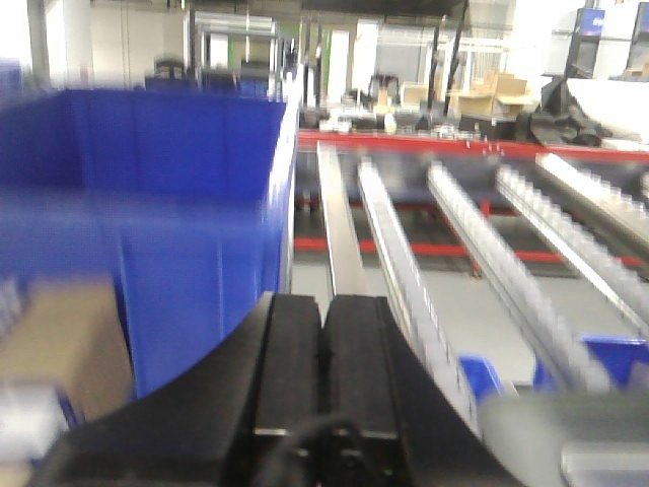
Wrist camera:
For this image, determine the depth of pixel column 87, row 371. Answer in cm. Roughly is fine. 30
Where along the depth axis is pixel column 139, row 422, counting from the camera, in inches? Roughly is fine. 3
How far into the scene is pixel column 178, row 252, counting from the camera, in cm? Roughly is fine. 33
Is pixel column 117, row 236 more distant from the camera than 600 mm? No.
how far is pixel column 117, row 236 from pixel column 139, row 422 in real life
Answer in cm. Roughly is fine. 28
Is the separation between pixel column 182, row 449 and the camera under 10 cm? Yes.
